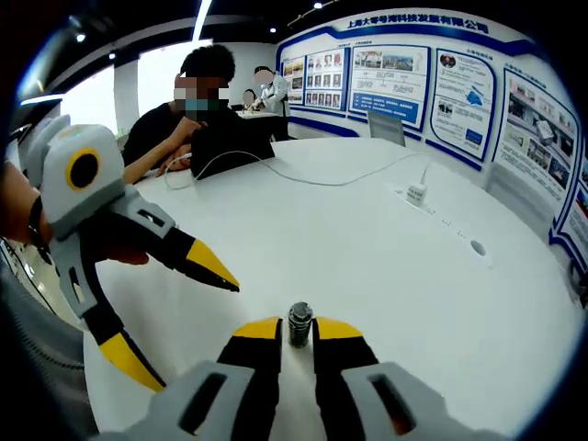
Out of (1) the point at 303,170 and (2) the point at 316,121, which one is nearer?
(1) the point at 303,170

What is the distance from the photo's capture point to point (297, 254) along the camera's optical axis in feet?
0.741

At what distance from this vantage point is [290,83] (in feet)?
10.620

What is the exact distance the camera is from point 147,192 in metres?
0.352

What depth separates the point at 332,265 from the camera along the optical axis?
8.46 inches

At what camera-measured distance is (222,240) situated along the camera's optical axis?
240 millimetres

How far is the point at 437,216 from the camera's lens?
0.316 metres

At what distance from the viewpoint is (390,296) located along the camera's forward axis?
0.180 meters

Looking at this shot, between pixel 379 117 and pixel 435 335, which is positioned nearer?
pixel 435 335

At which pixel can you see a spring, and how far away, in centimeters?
(299, 317), 10.7 centimeters

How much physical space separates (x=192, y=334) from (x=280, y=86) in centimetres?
255.8

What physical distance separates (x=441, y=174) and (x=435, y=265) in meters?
0.559

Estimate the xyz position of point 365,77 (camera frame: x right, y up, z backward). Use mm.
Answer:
(889, 1976, -1876)

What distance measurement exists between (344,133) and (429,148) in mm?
1384

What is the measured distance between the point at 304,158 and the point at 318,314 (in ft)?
1.465

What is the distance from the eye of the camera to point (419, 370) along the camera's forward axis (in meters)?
0.110

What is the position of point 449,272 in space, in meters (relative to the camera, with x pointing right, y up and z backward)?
(0.210, -0.063, -0.201)

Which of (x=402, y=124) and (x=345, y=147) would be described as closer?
(x=345, y=147)
